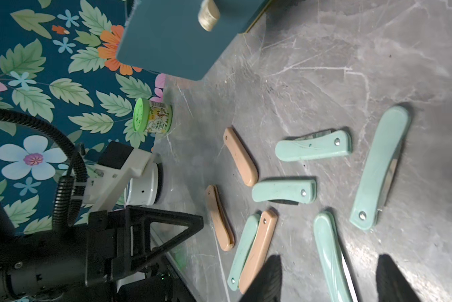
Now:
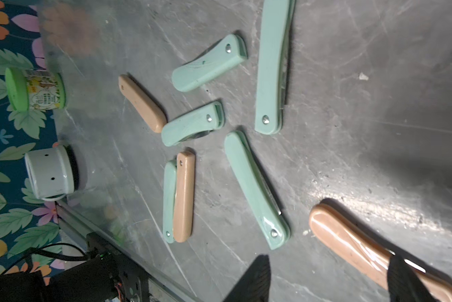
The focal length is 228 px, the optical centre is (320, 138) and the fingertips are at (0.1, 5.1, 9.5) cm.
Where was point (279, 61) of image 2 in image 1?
[386, 169]
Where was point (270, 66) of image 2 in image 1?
[377, 171]
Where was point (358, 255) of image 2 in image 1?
out of view
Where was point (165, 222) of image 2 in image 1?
[233, 268]
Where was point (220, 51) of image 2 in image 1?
[328, 142]
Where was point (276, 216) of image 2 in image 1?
out of view
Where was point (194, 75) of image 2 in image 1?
[298, 152]
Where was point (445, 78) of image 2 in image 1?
out of view
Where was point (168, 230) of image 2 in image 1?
[234, 277]
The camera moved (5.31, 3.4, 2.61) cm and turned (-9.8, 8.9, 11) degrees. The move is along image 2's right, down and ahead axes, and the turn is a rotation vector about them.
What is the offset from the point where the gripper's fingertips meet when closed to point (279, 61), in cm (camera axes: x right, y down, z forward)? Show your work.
Match in image 1: (386, 169)
Lens distortion: small
With the camera's turn undone = (386, 169) rotated by (9.8, -8.9, -11) degrees = (350, 120)
Disparity in x = 350 − 279 = 71 px
Pixels from centre = 350 − 320 = 30 px
Depth = (focal length × move right − pixels from centre × move ahead) ÷ disparity = (228 × 5.31 − 30 × 2.61) ÷ 71 = (1210.68 − 78.3) ÷ 71 = 1132.38 ÷ 71 = 15.9 cm
Right of the camera ≈ -2.9 cm
Down from the camera ≈ -5.0 cm
Offset = (right, down, depth) − fingertips = (-2.9, -5.0, 15.9) − (0.1, 5.1, 9.5) = (-3.0, -10.1, 6.4) cm
Would the fingertips close on that exact spot? no
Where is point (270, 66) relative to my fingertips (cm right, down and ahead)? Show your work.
Match in image 1: (377, 171)
Lens distortion: small
With the camera's turn undone = (377, 171) rotated by (9.8, -8.9, -11) degrees = (342, 124)
Disparity in x = 342 − 270 = 72 px
Pixels from centre = 342 − 320 = 22 px
Depth = (focal length × move right − pixels from centre × move ahead) ÷ disparity = (228 × 5.31 − 22 × 2.61) ÷ 72 = (1210.68 − 57.42) ÷ 72 = 1153.26 ÷ 72 = 16.0 cm
Right of the camera ≈ -3.5 cm
Down from the camera ≈ -4.7 cm
Offset = (right, down, depth) − fingertips = (-3.5, -4.7, 16.0) − (0.1, 5.1, 9.5) = (-3.6, -9.8, 6.5) cm
Would the fingertips close on that exact spot? no
